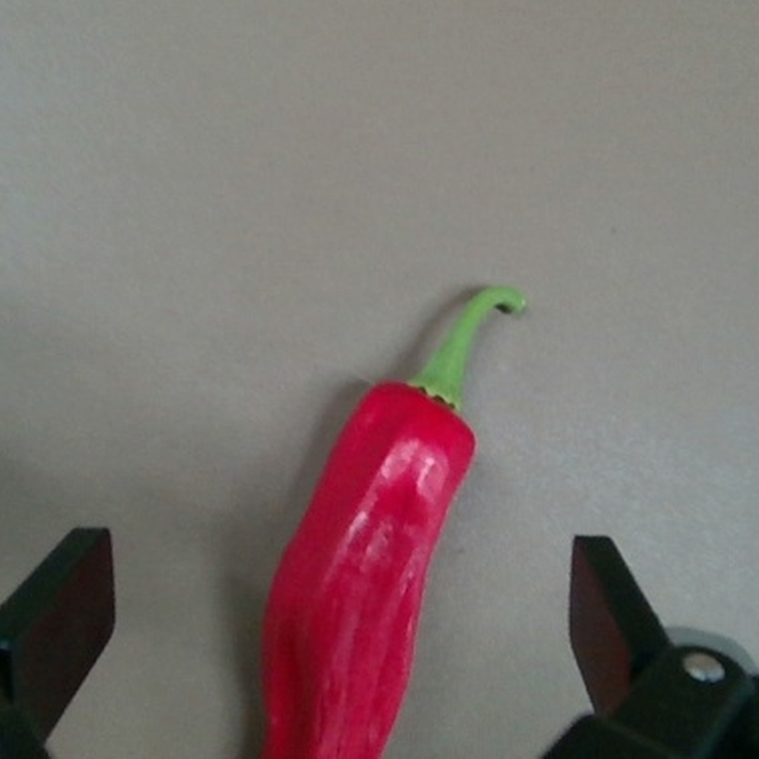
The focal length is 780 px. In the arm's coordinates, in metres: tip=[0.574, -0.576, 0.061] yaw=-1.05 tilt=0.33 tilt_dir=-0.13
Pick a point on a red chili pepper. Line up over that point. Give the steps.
Red chili pepper: pixel (342, 609)
Going straight down, the gripper lands at: (327, 557)
Gap right in the image ≈ 0.003 m
Gap up in the image ≈ -0.012 m
Image right, in the arm's axes = (cos(yaw), sin(yaw)) = (cos(-1.05), sin(-1.05)) = (0.498, -0.867)
Image up, in the arm's axes = (-sin(yaw), cos(yaw)) = (0.867, 0.498)
Move = gap right × image right + gap up × image up = 0.003 × (0.498, -0.867) + (-0.012) × (0.867, 0.498) = (-0.009, -0.009) m
New position = tip + move = (0.574, -0.576) + (-0.009, -0.009) = (0.565, -0.585) m
Distance to move = √((-0.009)² + (-0.009)²) = 0.013 m
Already lined up (within 0.02 m)? 0.013 < 0.02, so yes
